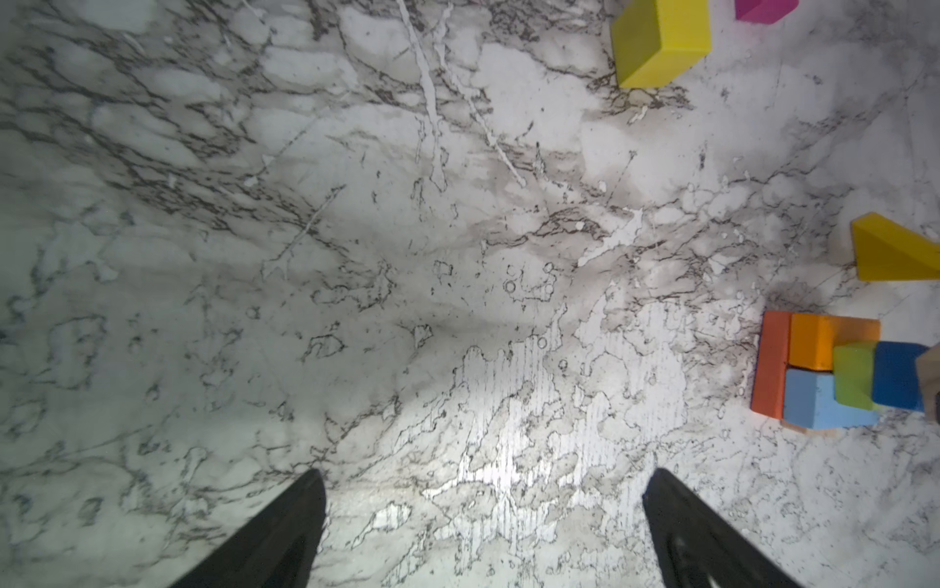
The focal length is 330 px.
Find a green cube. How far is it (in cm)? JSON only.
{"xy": [853, 356], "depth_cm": 17.4}
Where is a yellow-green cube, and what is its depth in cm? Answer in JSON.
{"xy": [661, 33], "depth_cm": 14.4}
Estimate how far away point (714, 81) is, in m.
0.191
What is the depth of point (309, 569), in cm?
8.5
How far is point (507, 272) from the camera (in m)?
0.156
